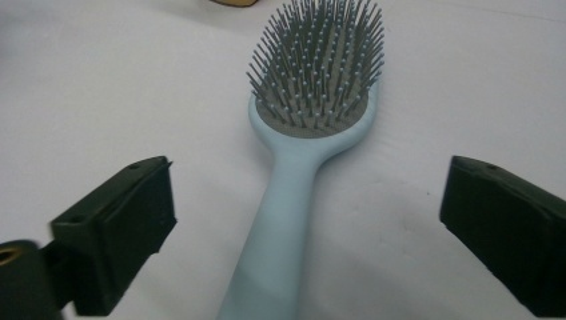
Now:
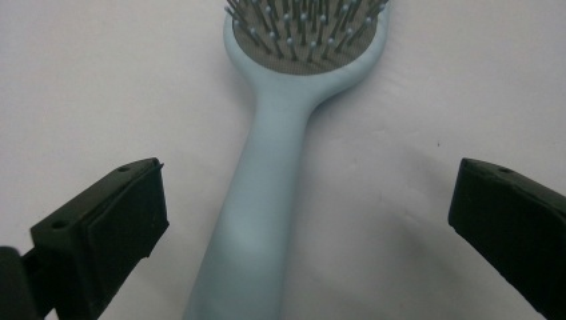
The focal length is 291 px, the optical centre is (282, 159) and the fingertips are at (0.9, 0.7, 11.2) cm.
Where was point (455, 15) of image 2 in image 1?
[433, 92]
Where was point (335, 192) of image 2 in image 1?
[341, 234]
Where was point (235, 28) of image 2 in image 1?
[258, 105]
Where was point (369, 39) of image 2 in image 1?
[362, 111]
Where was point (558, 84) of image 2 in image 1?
[526, 143]
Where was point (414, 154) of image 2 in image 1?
[407, 201]
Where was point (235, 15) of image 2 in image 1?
[258, 95]
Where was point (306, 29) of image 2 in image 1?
[312, 104]
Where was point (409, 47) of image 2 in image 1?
[396, 117]
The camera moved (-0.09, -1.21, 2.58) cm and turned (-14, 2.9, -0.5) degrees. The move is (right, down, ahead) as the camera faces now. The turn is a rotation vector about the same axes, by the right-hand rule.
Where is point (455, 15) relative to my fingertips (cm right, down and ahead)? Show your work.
Match in image 1: (433, 92)
Lens distortion: small
Without the rotation = (433, 92) rotated by (14, -2.9, 0.5) degrees = (428, 15)
Disparity in x = 428 - 455 = -27 px
Pixels from centre = 428 - 282 = 146 px
Depth = (focal length * move right - pixels from centre * move ahead) / disparity = (291 * (-0.09) - 146 * 2.58) / (-27) = (-26.19 - 376.68) / (-27) = -402.87 / (-27) = 14.9 cm
Right of the camera ~ 9.0 cm
Down from the camera ~ -7.5 cm
Offset = (right, down, depth) - fingertips = (9.0, -7.5, 14.9) - (0.9, 0.7, 11.2) = (8.1, -8.2, 3.7) cm
Between the fingers? no
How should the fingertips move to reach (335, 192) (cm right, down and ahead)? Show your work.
Match in image 1: (341, 234)
Lens distortion: small
Without the rotation = (341, 234) rotated by (14, -2.9, 0.5) degrees = (324, 161)
Disparity in y = 161 - 192 = -31 px
Pixels from centre = 161 - 159 = 2 px
Depth = (focal length * move down - pixels from centre * move ahead) / disparity = (291 * (-1.21) - 2 * 2.58) / (-31) = (-352.11 - 5.16) / (-31) = -357.27 / (-31) = 11.5 cm
Right of the camera = (x - centre x) * depth / focal length = (335 - 282) * 11.5 / 291 = 2.1 cm
Down from the camera = (y - centre y) * depth / focal length = (192 - 159) * 11.5 / 291 = 1.3 cm
Offset = (right, down, depth) - fingertips = (2.1, 1.3, 11.5) - (0.9, 0.7, 11.2) = (1.2, 0.6, 0.3) cm
Between the fingers? yes
